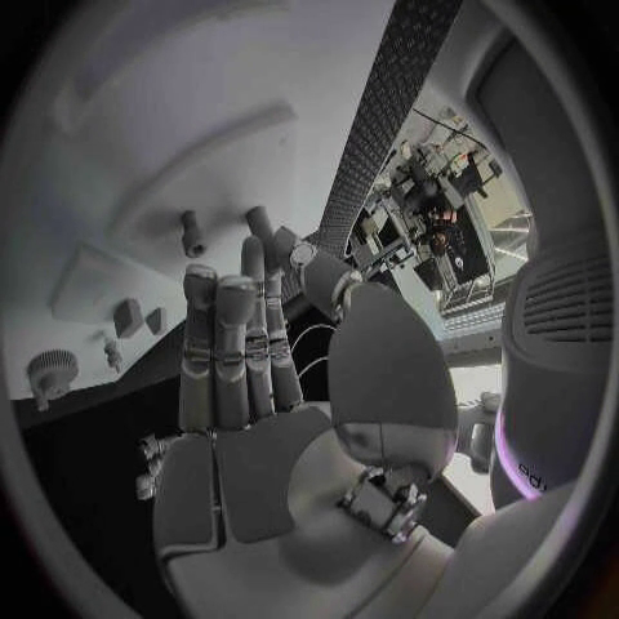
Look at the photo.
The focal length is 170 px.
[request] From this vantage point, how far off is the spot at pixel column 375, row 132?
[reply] Around 11.8 cm.
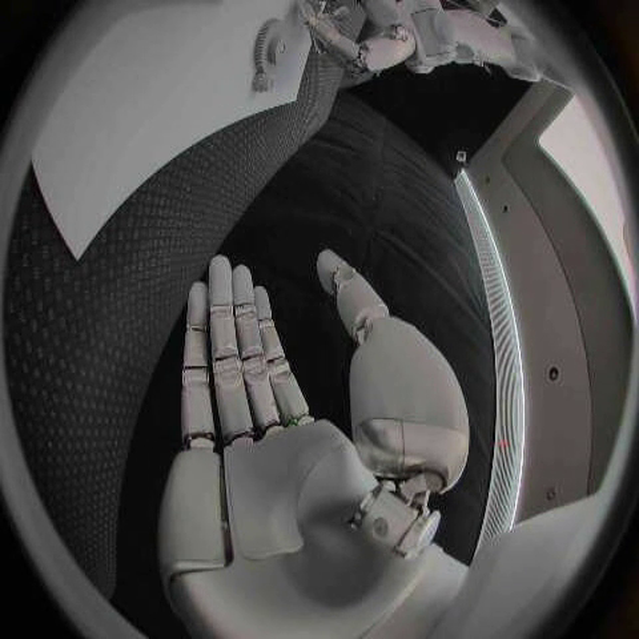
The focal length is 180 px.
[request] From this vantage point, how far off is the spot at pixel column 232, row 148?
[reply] Around 17.2 cm.
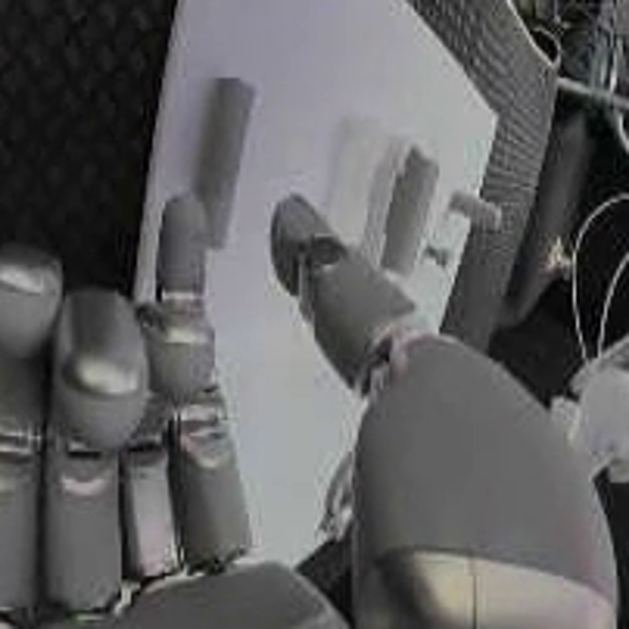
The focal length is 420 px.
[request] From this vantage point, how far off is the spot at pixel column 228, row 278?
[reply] Around 18.3 cm.
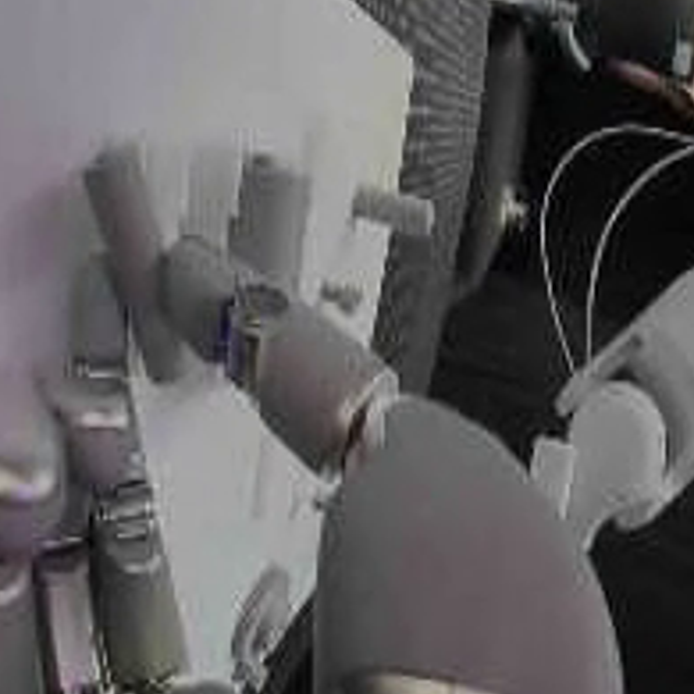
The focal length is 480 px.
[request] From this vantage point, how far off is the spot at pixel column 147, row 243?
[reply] Around 11.3 cm.
